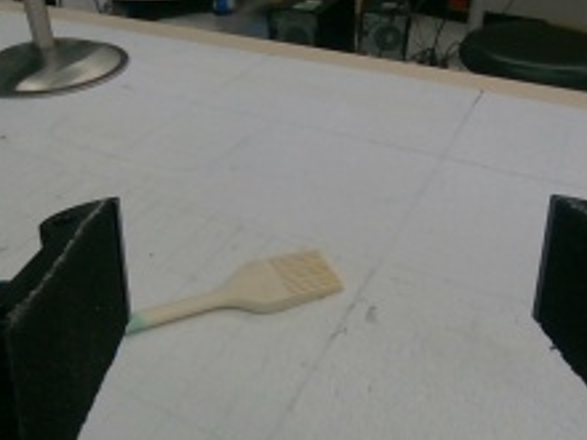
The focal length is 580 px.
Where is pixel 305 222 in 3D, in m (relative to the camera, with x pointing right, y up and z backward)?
(0.007, -0.001, -0.331)

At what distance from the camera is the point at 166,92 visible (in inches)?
19.15

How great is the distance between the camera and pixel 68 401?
78mm

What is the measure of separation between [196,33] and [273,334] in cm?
45.0

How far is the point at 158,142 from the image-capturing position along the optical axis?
1.346ft

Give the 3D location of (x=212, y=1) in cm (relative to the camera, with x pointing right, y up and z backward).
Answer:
(-44.1, 118.5, -310.2)

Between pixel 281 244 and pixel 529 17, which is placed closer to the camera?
pixel 281 244

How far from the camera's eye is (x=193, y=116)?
0.450 metres

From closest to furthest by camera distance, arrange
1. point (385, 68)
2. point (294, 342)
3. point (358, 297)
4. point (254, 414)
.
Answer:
point (254, 414)
point (294, 342)
point (358, 297)
point (385, 68)

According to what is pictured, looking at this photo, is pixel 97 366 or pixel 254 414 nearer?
pixel 97 366

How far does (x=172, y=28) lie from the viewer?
2.096 feet

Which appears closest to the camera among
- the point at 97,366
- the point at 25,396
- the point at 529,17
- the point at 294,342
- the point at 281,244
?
the point at 25,396

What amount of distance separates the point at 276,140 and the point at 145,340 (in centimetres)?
20.2

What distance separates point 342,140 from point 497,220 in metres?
0.128

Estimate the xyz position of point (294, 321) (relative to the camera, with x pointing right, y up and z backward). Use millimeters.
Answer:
(0, -46, -268)

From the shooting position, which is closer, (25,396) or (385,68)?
(25,396)

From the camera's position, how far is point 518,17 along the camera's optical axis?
192.6cm

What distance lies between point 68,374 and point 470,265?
0.254 m

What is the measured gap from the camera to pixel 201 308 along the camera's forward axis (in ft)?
0.893

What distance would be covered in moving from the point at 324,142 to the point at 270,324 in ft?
0.592

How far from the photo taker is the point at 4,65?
1.724 feet

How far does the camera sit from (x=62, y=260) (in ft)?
0.258
